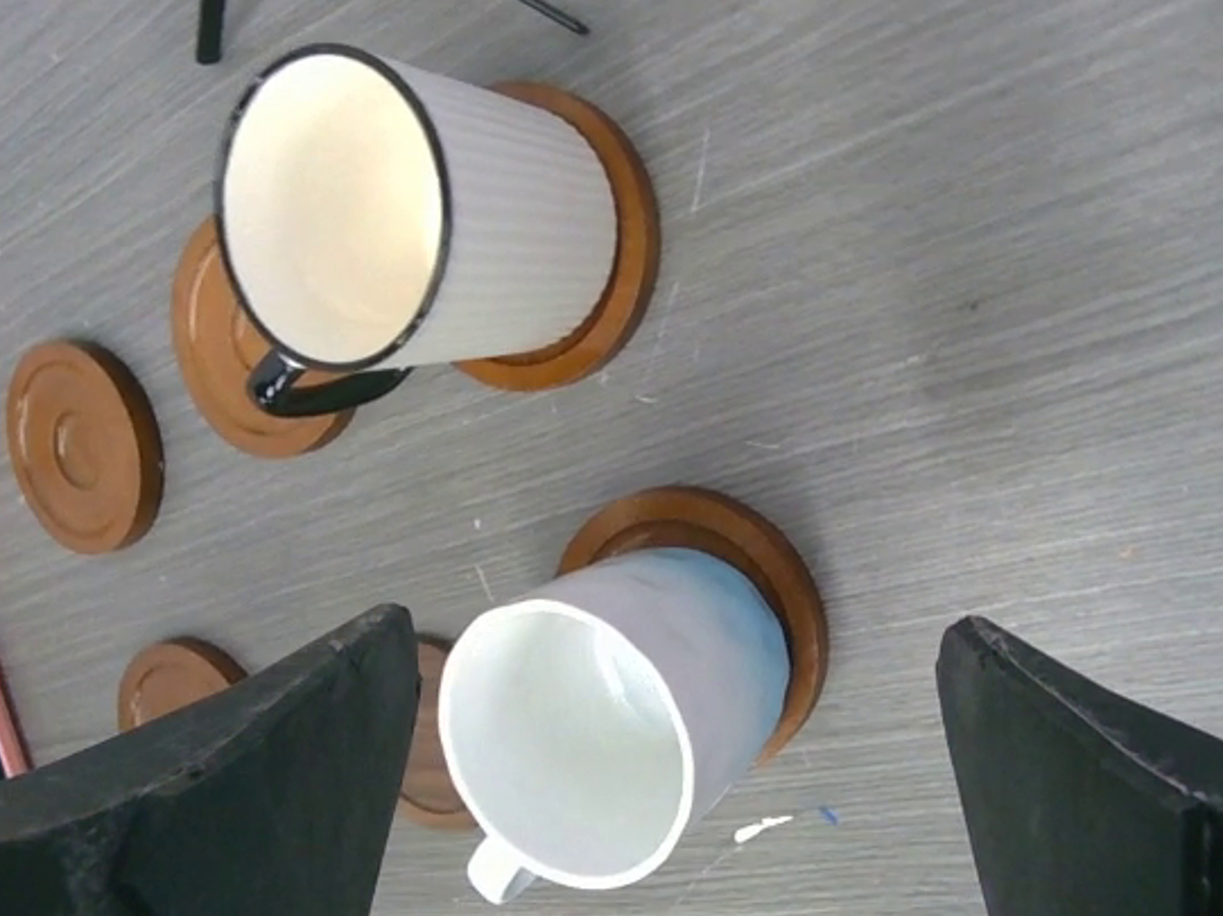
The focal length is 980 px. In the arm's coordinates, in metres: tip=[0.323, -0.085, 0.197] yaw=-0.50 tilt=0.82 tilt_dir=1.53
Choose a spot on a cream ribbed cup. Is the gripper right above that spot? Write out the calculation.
Cream ribbed cup: at (394, 206)
Where the gripper would land: (930, 482)
Offset right in the image ≈ -0.181 m
Offset up in the image ≈ 0.091 m
Image right, in the arm's axes = (cos(yaw), sin(yaw)) = (cos(-0.50), sin(-0.50)) = (0.878, -0.479)
Image up, in the arm's axes = (-sin(yaw), cos(yaw)) = (0.479, 0.878)
Move = offset right × image right + offset up × image up = -0.181 × (0.878, -0.479) + 0.091 × (0.479, 0.878) = (-0.115, 0.167) m
Target = tip + move = (0.323, -0.085) + (-0.115, 0.167) = (0.208, 0.082) m
Distance to move = √((-0.115)² + 0.167²) = 0.203 m
Lined up (within 0.02 m)? 0.203 ≥ 0.02, so no
